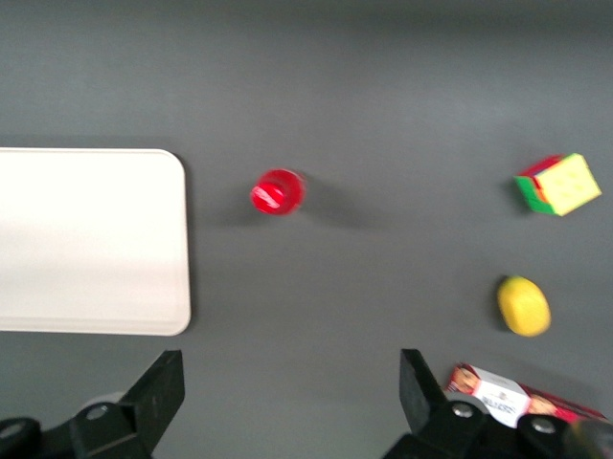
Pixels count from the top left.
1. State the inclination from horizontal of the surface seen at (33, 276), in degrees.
1
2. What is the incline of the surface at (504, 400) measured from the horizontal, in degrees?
5
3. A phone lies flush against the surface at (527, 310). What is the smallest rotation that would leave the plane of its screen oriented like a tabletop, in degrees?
7
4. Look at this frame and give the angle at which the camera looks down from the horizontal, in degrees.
81
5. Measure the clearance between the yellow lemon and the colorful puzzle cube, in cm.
9.1
